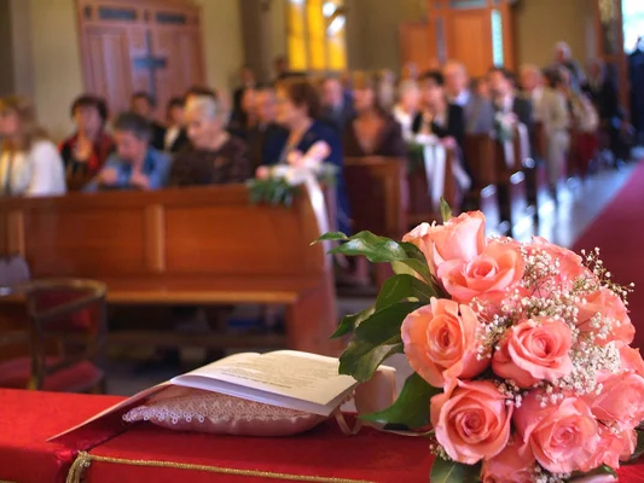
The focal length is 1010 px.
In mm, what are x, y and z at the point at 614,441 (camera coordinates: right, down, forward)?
(336, 230, 1160)

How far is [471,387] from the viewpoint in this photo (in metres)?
1.13

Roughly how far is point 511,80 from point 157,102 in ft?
13.7

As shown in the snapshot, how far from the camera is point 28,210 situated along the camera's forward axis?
17.7 feet

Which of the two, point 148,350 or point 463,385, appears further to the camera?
point 148,350

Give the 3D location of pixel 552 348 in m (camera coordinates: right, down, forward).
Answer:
(0.26, 0.12, 1.13)

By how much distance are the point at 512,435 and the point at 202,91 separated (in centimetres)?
632

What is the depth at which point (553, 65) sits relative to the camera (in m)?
13.5

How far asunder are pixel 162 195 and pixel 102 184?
0.88m

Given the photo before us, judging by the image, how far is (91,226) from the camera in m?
5.30

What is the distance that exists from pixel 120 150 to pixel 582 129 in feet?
30.4

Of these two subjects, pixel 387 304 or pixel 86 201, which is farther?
pixel 86 201

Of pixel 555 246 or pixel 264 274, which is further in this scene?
pixel 264 274

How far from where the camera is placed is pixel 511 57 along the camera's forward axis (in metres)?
18.1

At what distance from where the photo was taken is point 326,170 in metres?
5.05

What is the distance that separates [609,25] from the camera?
57.6 feet

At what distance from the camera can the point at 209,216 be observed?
5.01m

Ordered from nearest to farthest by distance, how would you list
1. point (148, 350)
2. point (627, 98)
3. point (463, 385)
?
point (463, 385), point (148, 350), point (627, 98)

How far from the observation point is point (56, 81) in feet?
33.8

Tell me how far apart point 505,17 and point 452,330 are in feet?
56.7

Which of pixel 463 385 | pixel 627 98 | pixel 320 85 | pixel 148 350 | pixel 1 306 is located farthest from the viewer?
pixel 627 98

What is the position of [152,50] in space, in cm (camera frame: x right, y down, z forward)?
(-199, -225, 1190)

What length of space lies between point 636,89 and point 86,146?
41.3 ft
